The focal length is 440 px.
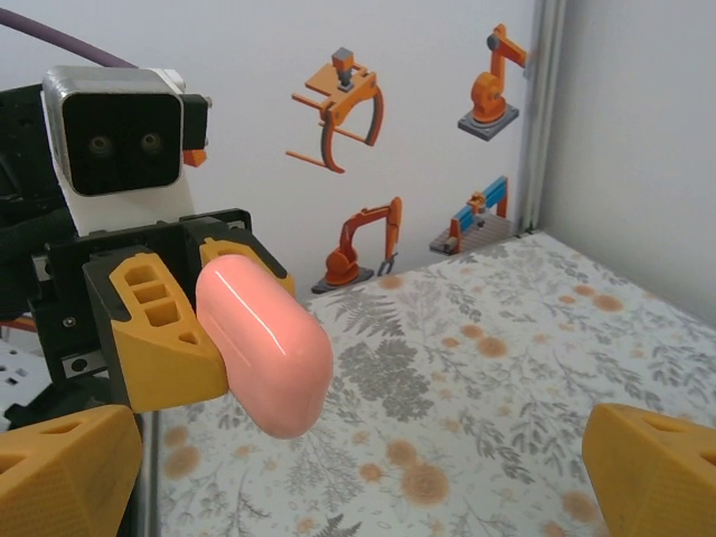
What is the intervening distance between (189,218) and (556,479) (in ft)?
1.377

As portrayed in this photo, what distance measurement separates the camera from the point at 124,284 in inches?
6.15

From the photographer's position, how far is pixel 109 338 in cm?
15.4

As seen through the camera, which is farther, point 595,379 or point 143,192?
point 595,379

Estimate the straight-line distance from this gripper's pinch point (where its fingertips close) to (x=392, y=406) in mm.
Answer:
454

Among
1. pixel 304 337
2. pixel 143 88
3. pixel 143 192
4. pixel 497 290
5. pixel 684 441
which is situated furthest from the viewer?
pixel 497 290

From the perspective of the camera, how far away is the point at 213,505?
0.439 meters

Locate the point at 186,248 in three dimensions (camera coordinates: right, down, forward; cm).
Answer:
(-7.9, -0.8, 20.0)

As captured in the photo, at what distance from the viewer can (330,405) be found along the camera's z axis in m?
0.537

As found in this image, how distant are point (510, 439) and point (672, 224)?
1.443ft

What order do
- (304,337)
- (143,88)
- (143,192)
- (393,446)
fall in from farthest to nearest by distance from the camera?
1. (393,446)
2. (143,192)
3. (143,88)
4. (304,337)

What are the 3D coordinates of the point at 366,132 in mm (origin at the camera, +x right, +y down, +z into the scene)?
(12, -219, 716)

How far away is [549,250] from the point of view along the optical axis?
2.596ft

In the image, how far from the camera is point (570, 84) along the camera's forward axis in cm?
77.4

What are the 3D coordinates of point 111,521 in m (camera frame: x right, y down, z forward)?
(-0.048, 0.050, 0.085)

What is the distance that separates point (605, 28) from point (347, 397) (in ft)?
2.232

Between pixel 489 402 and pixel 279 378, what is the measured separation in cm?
45.2

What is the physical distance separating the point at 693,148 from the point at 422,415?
0.521 metres

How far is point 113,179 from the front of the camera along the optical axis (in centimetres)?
17.2

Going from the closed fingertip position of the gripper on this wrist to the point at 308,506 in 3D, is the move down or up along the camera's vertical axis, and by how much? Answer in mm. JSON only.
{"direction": "down", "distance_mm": 200}

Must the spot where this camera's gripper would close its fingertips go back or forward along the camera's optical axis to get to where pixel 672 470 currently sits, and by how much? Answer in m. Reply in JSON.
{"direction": "back", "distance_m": 0.024}

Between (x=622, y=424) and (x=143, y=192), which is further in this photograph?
(x=143, y=192)

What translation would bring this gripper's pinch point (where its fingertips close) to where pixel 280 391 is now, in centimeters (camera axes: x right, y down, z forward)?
(-2.2, 0.0, 2.8)

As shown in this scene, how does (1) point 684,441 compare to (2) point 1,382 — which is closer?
(1) point 684,441

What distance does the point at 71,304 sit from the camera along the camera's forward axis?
0.590 feet

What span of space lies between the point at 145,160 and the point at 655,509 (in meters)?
0.189

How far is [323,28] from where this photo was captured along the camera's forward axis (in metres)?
0.621
